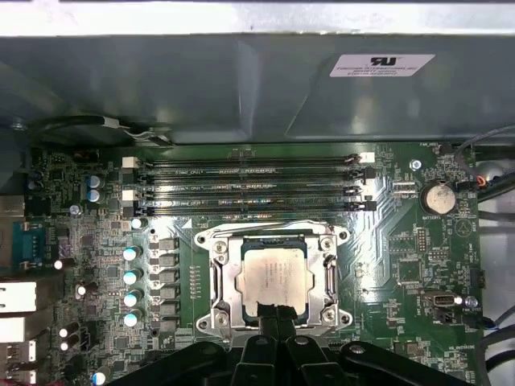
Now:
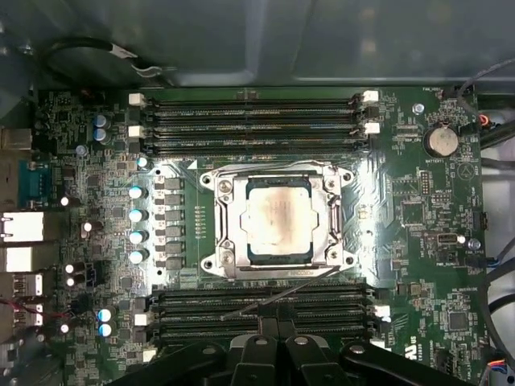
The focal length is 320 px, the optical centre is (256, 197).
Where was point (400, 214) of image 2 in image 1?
[396, 272]
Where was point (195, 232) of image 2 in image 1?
[190, 291]
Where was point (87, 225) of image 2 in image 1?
[81, 289]
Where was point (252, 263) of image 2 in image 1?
[247, 324]
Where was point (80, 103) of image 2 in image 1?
[74, 161]
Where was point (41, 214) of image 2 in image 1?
[34, 284]
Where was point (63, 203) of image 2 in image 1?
[57, 266]
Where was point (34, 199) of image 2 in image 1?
[27, 261]
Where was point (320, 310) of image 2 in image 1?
hidden
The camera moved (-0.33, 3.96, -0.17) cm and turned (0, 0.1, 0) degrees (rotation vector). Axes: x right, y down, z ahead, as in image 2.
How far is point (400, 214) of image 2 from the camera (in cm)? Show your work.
In image 1: (396, 272)
Lens distortion: small
With the camera's turn undone = (396, 272) rotated by (0, -0.1, 0) degrees = (395, 272)
Disparity in y = 272 - 214 = 58 px
Pixels from centre = 272 - 197 = 75 px
Depth = (focal length * move down - pixels from centre * move ahead) / disparity = (320 * 3.96 - 75 * (-0.17)) / 58 = (1267.2 - (-12.75)) / 58 = 1279.95 / 58 = 22.1 cm
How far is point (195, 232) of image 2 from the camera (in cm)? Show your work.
In image 1: (190, 291)
Lens distortion: small
With the camera's turn undone = (190, 291) rotated by (0, -0.1, 0) degrees = (189, 291)
Disparity in y = 291 - 232 = 59 px
Pixels from centre = 291 - 197 = 94 px
Depth = (focal length * move down - pixels from centre * move ahead) / disparity = (320 * 3.96 - 94 * (-0.17)) / 59 = (1267.2 - (-15.98)) / 59 = 1283.18 / 59 = 21.7 cm
